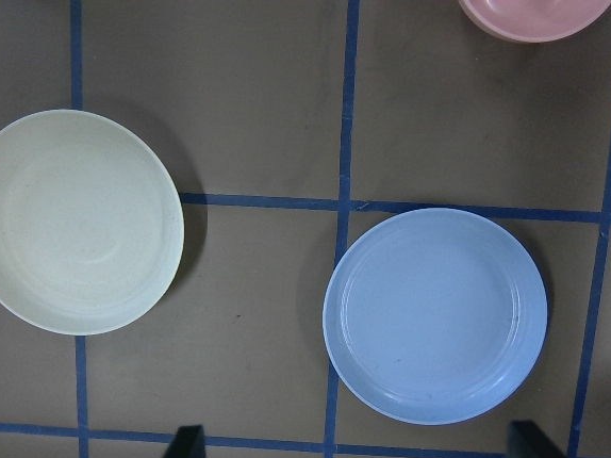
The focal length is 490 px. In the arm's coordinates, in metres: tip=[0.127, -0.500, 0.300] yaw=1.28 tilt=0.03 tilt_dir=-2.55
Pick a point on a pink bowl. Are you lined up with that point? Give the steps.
Pink bowl: pixel (511, 20)
Going straight down, the gripper lands at: (339, 291)
Gap right in the image ≈ 0.148 m
Gap up in the image ≈ 0.231 m
Image right, in the arm's axes = (cos(yaw), sin(yaw)) = (cos(1.28), sin(1.28)) = (0.287, 0.958)
Image up, in the arm's axes = (-sin(yaw), cos(yaw)) = (-0.958, 0.287)
Move = gap right × image right + gap up × image up = 0.148 × (0.287, 0.958) + 0.231 × (-0.958, 0.287) = (-0.179, 0.208) m
Target = tip + move = (0.127, -0.500) + (-0.179, 0.208) = (-0.052, -0.292) m
Length of the move = √((-0.179)² + 0.208²) = 0.274 m
Lined up (within 0.02 m)? 0.274 ≥ 0.02, so no
